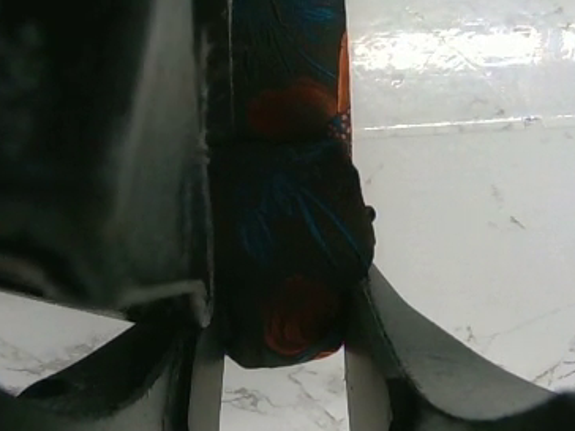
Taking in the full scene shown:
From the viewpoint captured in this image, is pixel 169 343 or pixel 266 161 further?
pixel 266 161

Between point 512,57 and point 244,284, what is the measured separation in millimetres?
78

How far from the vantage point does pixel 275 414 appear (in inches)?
7.48

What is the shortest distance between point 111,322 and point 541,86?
123 mm

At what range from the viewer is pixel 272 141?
0.117 meters

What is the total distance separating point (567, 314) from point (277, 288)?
102 millimetres

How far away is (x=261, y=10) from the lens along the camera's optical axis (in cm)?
11.0

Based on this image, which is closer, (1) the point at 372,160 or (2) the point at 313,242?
(2) the point at 313,242

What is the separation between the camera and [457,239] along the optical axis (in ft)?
0.526

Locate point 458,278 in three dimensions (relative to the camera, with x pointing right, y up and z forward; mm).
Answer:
(46, -17, 167)

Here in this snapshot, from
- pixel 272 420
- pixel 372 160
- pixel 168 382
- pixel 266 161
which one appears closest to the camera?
pixel 168 382

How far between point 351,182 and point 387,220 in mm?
42

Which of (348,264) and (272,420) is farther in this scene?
(272,420)

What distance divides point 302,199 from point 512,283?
8.3 cm

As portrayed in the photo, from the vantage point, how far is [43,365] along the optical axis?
0.175 metres

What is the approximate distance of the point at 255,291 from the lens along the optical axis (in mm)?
117

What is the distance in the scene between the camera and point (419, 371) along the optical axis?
0.079 metres

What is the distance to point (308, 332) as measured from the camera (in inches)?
4.67

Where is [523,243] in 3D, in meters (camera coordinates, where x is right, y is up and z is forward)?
(0.062, -0.007, 0.163)

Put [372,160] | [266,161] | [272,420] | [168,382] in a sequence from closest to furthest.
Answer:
[168,382]
[266,161]
[372,160]
[272,420]

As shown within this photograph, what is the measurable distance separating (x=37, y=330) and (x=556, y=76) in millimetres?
146

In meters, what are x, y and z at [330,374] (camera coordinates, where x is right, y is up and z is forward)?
(0.005, -0.020, 0.080)

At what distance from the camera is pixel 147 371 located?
3.20 inches
